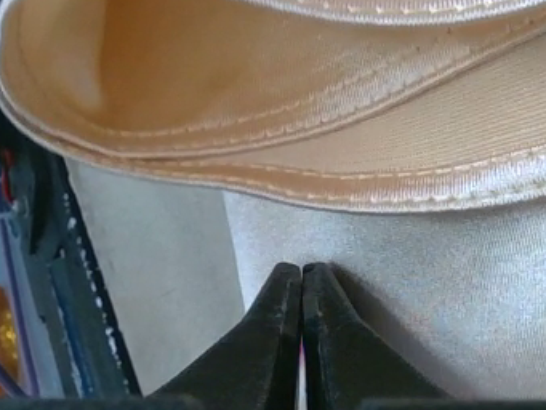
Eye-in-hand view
How much further away from here is the spot at x=144, y=351 than the spot at x=165, y=165? Measure in m.
0.146
closer to camera: the spot at x=389, y=63 or the spot at x=261, y=241?
spot at x=389, y=63
What's the camera depth reading for the spot at x=500, y=37? Measure in m.
0.094
I'm trying to tell which is farther from the camera, the spot at x=300, y=128 or the spot at x=159, y=292.
spot at x=159, y=292
